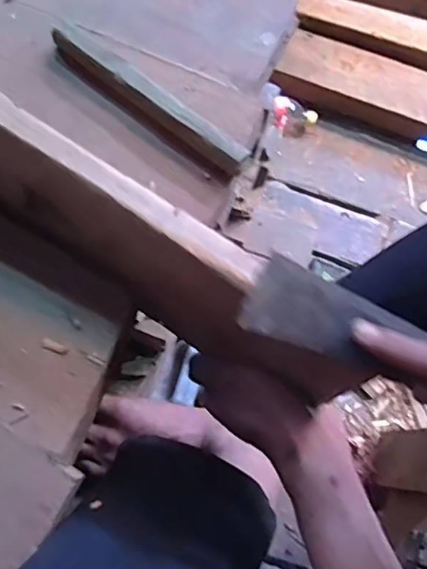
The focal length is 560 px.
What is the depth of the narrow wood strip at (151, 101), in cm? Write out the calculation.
Edges: (52, 29), (243, 169)
Real size ≈ 18.2 cm
Size in the image = sqrt((243 - 52)^2 + (169 - 29)^2) = 237 px
Distance from the camera = focal length * real size / size in the image = 560 * 18.2 / 237 = 43.0 cm
